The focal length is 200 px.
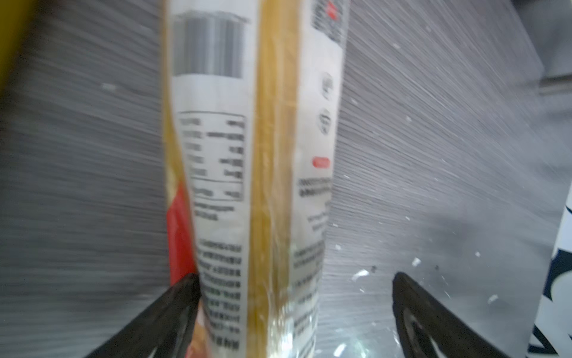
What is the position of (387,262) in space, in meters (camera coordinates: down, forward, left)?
(0.075, 0.179, -0.085)

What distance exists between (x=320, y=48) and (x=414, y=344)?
0.378 feet

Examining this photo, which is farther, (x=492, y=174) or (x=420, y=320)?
(x=492, y=174)

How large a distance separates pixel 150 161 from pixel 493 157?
0.348m

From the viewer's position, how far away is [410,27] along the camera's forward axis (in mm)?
153

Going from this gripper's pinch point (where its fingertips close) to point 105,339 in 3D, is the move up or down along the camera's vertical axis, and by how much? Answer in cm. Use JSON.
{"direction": "down", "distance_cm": 2.1}

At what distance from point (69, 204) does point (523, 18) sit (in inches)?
17.38

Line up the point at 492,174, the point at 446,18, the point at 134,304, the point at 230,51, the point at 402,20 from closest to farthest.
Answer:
1. the point at 230,51
2. the point at 134,304
3. the point at 402,20
4. the point at 446,18
5. the point at 492,174

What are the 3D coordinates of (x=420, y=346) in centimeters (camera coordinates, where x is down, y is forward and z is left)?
(6.1, 7.4, -4.8)

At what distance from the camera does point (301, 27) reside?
7.7cm

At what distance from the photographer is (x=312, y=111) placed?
3.35 inches

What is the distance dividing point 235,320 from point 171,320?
2.3 cm

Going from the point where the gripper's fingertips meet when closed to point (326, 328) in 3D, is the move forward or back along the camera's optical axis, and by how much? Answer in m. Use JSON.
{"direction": "forward", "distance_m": 0.062}

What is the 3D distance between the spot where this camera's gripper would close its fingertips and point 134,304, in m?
0.075

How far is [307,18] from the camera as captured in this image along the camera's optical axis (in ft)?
0.257

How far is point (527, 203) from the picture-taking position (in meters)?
0.326

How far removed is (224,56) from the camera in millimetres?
68

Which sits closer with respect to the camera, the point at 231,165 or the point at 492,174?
the point at 231,165

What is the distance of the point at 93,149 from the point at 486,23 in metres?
0.331

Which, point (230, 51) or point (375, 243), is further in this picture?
point (375, 243)

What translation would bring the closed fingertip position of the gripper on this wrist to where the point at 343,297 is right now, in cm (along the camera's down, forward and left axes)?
(4.3, 6.5, -4.2)

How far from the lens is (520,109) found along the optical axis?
0.877 ft

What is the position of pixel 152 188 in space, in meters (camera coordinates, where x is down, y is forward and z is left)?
(0.007, 0.093, 0.065)

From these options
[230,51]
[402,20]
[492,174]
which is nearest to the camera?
[230,51]

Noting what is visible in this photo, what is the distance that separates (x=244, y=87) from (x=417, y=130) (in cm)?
16.0

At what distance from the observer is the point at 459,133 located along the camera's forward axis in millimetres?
203

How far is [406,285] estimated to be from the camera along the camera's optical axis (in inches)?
3.04
